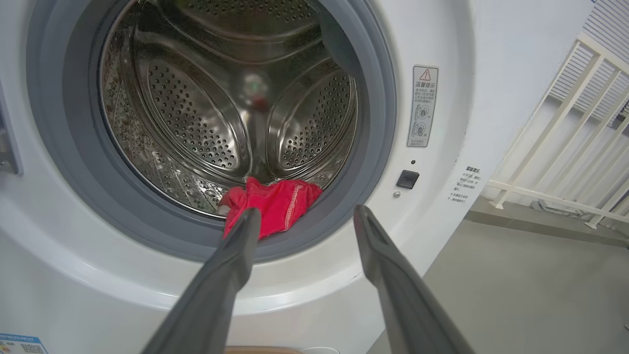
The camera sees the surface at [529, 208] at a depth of 139.5 cm.
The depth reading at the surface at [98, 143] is 24.1 cm.
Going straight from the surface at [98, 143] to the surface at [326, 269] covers 30.0 cm.
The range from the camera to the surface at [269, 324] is 33.5 cm.
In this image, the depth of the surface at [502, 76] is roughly 21.4 cm.
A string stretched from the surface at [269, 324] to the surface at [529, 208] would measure 171.5 cm.
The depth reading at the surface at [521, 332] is 69.6 cm.
